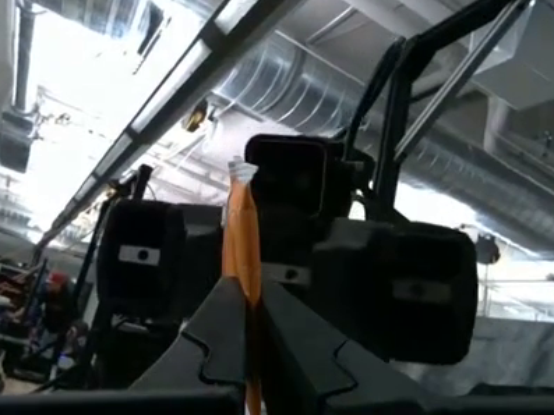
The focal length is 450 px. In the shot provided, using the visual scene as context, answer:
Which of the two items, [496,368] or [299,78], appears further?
[299,78]

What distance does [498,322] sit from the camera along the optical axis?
2.31 m

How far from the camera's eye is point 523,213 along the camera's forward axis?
330.2 centimetres

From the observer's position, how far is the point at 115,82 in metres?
3.29

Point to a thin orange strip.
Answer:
(243, 237)

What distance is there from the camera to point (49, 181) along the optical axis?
4822mm

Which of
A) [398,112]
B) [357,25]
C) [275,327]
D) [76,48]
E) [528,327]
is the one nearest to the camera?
[275,327]

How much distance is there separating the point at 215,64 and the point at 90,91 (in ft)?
6.27

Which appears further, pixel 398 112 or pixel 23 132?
pixel 23 132

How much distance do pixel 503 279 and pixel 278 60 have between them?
2.62 metres

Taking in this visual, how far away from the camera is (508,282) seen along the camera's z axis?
3782 mm

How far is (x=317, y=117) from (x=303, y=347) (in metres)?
2.81

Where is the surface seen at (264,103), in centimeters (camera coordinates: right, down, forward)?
(-8.8, -63.4, 280.7)

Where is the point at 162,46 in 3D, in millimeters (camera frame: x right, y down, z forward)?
(-676, -945, 2621)

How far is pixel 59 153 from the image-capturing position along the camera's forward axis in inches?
172.52

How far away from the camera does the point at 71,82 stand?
3.41 metres

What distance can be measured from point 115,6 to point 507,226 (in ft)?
9.57

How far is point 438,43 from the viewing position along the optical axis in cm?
83.6
